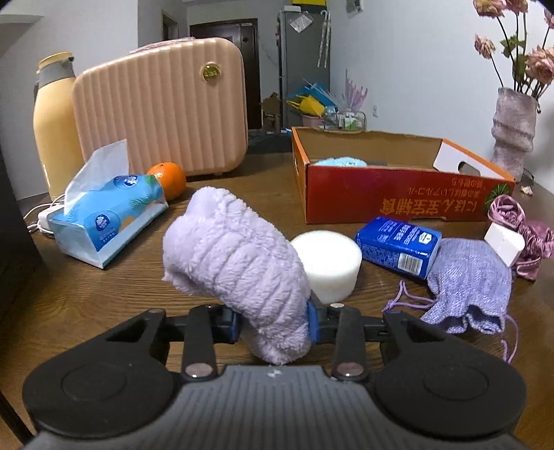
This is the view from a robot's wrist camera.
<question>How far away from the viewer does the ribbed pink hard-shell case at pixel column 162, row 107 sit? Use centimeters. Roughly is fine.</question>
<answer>Maybe 34 cm.</answer>
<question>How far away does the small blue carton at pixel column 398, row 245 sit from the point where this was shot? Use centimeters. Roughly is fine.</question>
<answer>It's about 20 cm away.</answer>
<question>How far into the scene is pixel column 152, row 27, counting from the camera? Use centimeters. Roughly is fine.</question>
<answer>Depth: 197 cm.</answer>
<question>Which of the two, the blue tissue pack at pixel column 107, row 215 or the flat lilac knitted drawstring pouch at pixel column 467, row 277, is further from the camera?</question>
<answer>The blue tissue pack sits farther back.</answer>
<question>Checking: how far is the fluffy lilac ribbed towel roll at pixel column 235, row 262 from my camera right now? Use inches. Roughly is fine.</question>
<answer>Depth: 4 in.</answer>
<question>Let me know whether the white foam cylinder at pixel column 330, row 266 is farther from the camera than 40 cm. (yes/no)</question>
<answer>no</answer>
